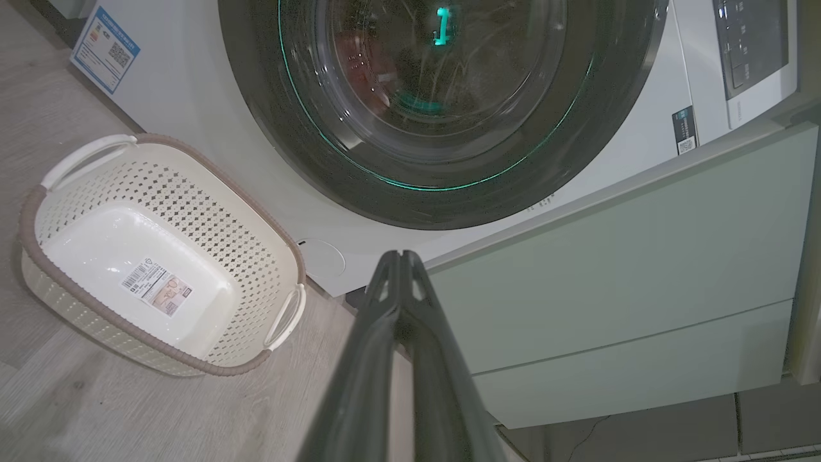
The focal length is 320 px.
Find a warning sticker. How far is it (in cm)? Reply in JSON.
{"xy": [152, 284], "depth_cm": 45.3}
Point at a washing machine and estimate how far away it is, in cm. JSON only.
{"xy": [420, 124], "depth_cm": 45.5}
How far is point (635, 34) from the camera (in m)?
0.318
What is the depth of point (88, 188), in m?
0.372
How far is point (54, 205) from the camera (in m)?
0.322
